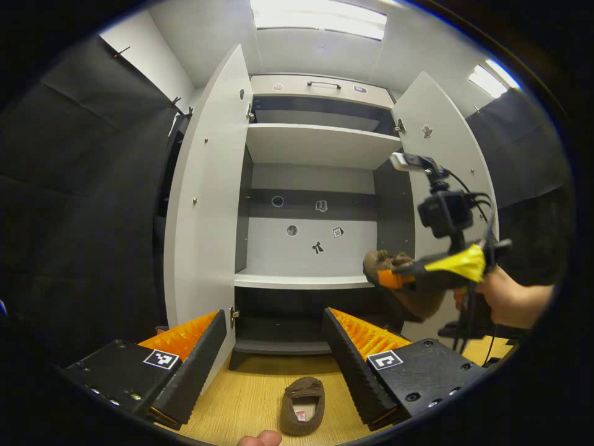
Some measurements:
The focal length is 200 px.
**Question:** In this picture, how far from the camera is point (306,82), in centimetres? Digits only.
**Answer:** 53.4

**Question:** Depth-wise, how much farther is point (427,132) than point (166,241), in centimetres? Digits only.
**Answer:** 18.0

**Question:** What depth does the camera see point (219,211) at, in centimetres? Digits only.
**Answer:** 32.8

